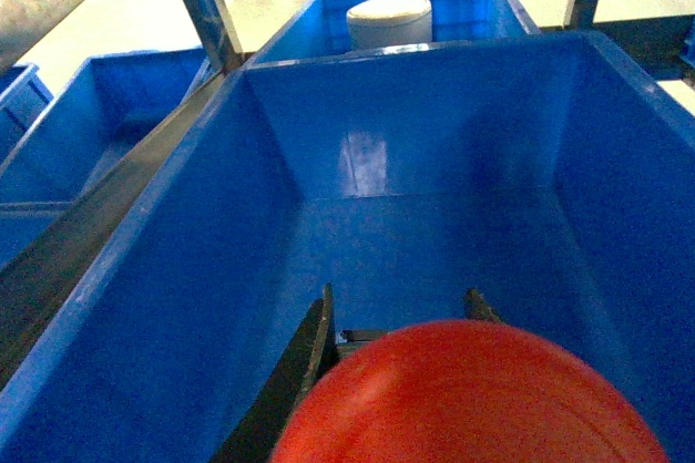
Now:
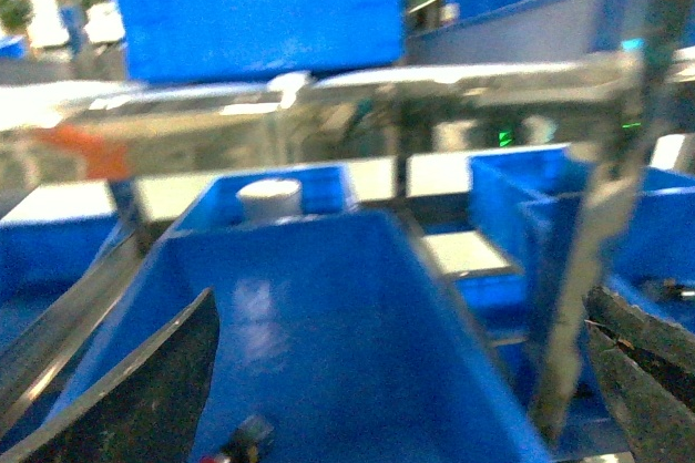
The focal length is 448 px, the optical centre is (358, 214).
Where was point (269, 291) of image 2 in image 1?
[389, 154]
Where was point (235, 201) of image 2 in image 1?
[342, 26]
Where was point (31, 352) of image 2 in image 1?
[99, 212]
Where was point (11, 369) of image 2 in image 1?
[75, 231]
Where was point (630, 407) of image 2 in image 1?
on the gripper
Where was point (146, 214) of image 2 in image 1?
[236, 44]
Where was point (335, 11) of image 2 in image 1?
out of view
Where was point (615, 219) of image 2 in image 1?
out of view
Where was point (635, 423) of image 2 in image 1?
on the gripper
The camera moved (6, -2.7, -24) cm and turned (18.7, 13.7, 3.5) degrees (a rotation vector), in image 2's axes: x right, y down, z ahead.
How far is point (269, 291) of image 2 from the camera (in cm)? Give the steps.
In image 1: (389, 154)
Lens distortion: small
Without the rotation = (389, 154) rotated by (-18.7, -13.7, -3.5) degrees = (281, 304)
Parallax in y = 304 - 291 = 13 px
Pixels from centre = 304 - 214 = 90 px
Depth = (focal length · move down - pixels from centre · move ahead) / parallax = (448 · (-2.7) - 90 · (-24)) / 13 = (-1209.6 - (-2160)) / 13 = 950.4 / 13 = 73.1 cm
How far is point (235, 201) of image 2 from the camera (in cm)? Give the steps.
In image 1: (342, 26)
Lens distortion: small
Without the rotation = (342, 26) rotated by (-18.7, -13.7, -3.5) degrees = (230, 183)
Parallax in y = 183 - 201 = -18 px
Pixels from centre = 183 - 214 = -31 px
Depth = (focal length · move down - pixels from centre · move ahead) / parallax = (448 · (-2.7) - (-31) · (-24)) / (-18) = (-1209.6 - 744) / (-18) = -1953.6 / (-18) = 108.5 cm
